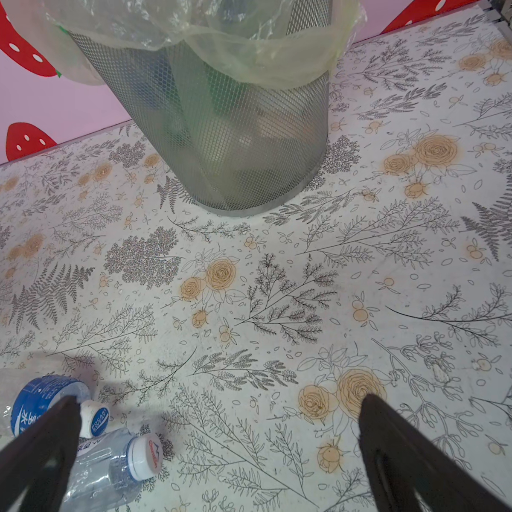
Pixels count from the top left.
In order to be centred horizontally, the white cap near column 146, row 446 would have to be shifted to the right.
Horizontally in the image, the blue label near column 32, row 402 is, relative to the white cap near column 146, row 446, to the left.
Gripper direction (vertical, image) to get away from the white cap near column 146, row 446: up.
